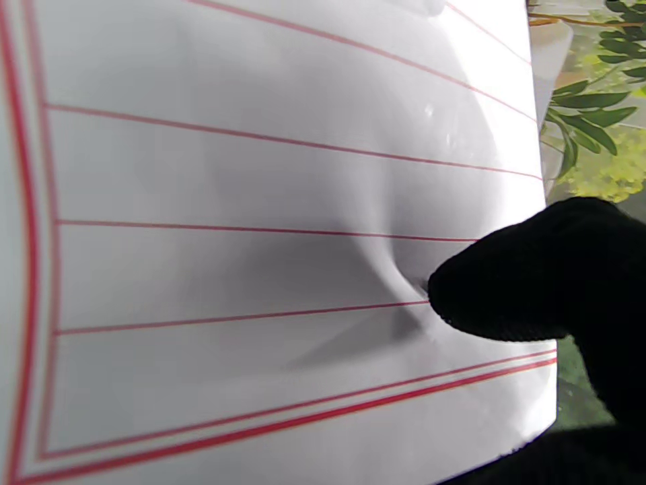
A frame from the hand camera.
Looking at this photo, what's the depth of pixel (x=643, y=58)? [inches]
19.2 inches, roughly.
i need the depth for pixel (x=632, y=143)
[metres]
It's 0.454 metres away.
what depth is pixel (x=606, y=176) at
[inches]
Roughly 17.9 inches.
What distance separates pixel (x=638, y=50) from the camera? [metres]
0.496 metres or so.
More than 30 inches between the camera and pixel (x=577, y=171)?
No
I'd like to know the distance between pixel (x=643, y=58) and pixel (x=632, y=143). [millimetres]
That's roughly 149 millimetres.
